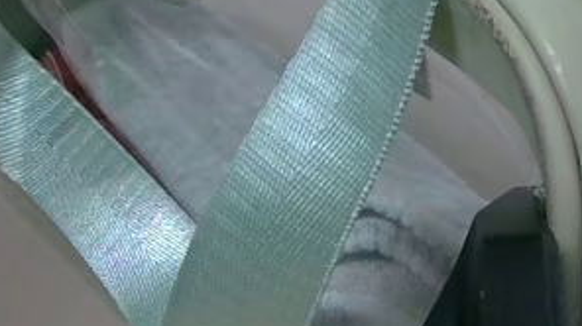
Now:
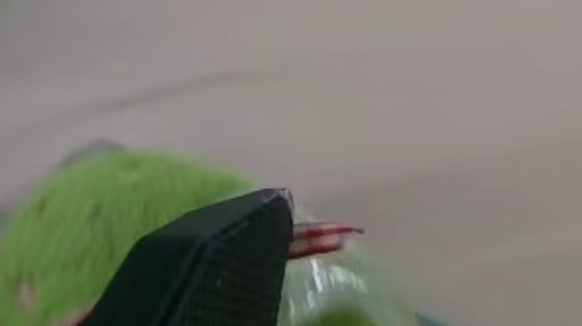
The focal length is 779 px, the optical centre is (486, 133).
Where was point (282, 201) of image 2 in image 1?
on the gripper
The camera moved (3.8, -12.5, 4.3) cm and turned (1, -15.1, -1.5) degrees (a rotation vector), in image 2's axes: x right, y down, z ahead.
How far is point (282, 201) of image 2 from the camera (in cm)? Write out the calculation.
Same point in image 1: it moves with the camera, so can't triangulate
Depth by eye ≈ 10.2 cm
